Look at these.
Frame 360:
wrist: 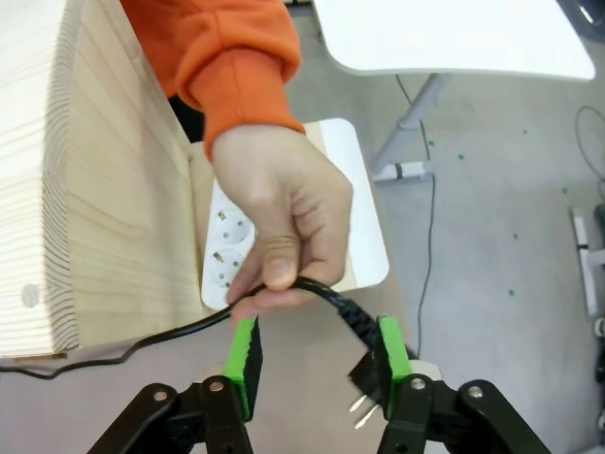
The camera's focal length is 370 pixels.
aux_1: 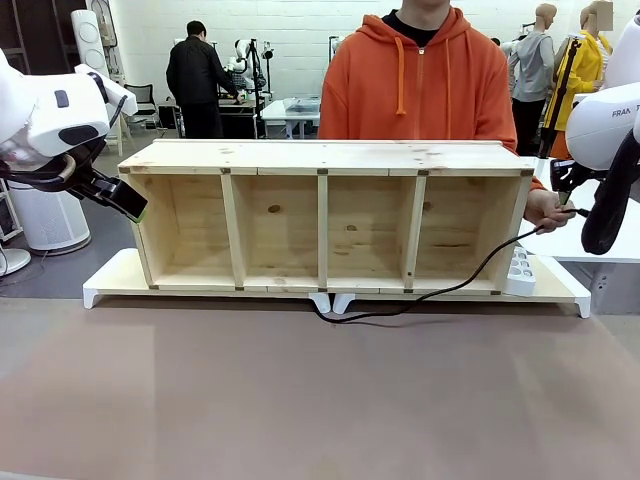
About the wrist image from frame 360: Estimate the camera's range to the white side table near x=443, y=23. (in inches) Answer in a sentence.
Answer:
The distance between the camera and the white side table near x=443, y=23 comes out to 22.6 inches.
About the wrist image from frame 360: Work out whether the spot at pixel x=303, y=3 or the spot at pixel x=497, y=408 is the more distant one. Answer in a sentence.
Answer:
Given the spot at pixel x=303, y=3 and the spot at pixel x=497, y=408, the farther one from the lens is the spot at pixel x=303, y=3.
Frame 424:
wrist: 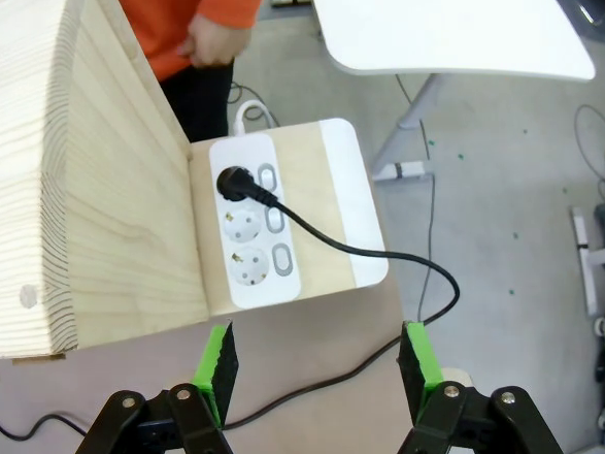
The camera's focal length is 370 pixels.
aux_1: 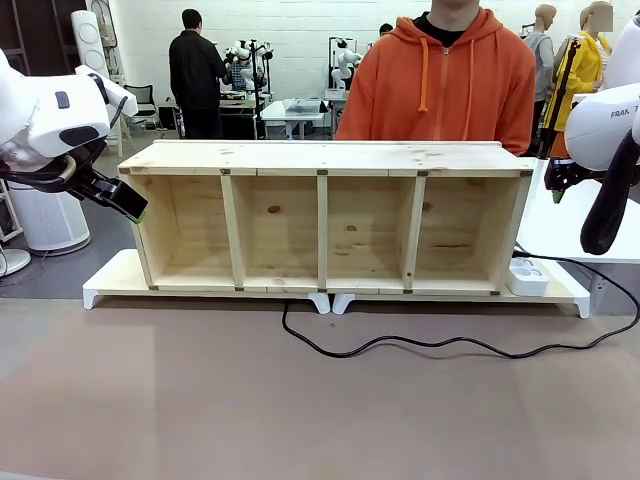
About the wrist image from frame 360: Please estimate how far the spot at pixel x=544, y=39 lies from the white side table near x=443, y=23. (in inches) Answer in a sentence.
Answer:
The distance of the spot at pixel x=544, y=39 from the white side table near x=443, y=23 is about 10.0 inches.
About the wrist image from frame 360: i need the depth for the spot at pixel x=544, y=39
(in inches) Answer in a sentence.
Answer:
The camera depth at the spot at pixel x=544, y=39 is 23.5 inches.
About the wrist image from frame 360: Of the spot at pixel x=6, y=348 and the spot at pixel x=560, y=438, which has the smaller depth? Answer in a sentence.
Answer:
Of the spot at pixel x=6, y=348 and the spot at pixel x=560, y=438, the shallower in depth is the spot at pixel x=6, y=348.
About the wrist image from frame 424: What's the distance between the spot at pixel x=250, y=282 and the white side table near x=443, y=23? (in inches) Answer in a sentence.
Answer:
The actual distance between the spot at pixel x=250, y=282 and the white side table near x=443, y=23 is close to 22.2 inches.
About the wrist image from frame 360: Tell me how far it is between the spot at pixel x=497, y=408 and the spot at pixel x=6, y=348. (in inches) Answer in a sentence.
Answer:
The actual distance between the spot at pixel x=497, y=408 and the spot at pixel x=6, y=348 is close to 6.2 inches.
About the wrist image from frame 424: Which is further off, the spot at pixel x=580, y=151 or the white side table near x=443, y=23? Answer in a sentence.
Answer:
Of the two, the spot at pixel x=580, y=151 and the white side table near x=443, y=23, the farther is the spot at pixel x=580, y=151.
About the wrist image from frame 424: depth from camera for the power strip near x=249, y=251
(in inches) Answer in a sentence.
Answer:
The picture puts the power strip near x=249, y=251 at a depth of 14.1 inches.
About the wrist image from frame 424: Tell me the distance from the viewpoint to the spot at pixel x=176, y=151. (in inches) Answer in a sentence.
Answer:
The camera is separated from the spot at pixel x=176, y=151 by 14.2 inches.
